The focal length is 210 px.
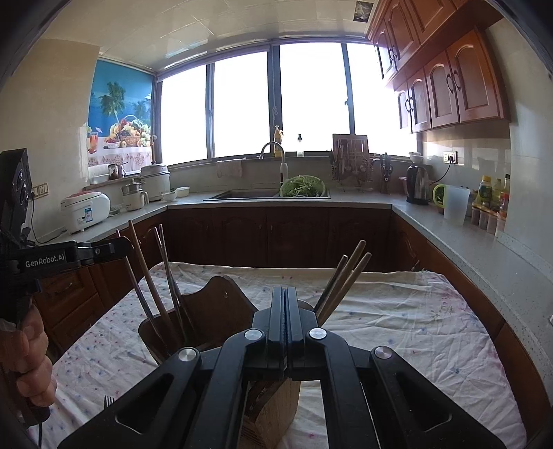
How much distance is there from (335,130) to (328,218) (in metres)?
0.960

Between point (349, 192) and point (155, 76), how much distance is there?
243.0 centimetres

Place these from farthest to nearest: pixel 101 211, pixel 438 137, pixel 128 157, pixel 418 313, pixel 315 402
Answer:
pixel 128 157 → pixel 438 137 → pixel 101 211 → pixel 418 313 → pixel 315 402

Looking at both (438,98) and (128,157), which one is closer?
(438,98)

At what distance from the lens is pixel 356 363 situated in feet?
0.211

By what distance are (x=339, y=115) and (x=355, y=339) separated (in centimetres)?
180.0

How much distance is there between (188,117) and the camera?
179.8cm

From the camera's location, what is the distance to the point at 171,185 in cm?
188.3

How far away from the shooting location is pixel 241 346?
7.1 cm

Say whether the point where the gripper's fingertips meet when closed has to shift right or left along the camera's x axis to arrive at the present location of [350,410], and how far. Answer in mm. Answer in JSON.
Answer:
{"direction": "right", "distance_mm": 18}

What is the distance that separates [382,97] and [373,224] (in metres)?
1.275

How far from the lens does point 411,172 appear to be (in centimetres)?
101.4

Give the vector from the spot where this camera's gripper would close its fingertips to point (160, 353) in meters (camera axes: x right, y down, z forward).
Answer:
(-0.118, 0.077, 0.030)

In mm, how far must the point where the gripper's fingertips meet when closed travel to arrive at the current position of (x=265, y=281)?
352

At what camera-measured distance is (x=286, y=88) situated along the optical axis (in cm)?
157.9

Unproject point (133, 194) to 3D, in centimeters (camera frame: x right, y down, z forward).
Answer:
(-102.9, -29.4, 120.6)

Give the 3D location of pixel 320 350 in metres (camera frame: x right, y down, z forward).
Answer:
(0.015, 0.043, 0.072)

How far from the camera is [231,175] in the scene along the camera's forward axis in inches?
67.72

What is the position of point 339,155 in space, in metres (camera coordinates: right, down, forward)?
(0.406, -0.563, 1.364)

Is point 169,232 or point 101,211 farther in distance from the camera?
point 169,232

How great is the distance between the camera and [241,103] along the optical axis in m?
1.696

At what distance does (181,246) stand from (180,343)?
134.2 cm

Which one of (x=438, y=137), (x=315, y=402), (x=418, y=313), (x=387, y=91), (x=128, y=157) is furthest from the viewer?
(x=128, y=157)

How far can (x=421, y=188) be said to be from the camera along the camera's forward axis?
1024mm

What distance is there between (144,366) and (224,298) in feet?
0.789

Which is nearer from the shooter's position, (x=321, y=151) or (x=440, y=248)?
(x=440, y=248)

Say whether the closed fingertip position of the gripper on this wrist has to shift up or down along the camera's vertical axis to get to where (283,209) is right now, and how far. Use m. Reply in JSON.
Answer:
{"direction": "up", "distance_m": 0.192}
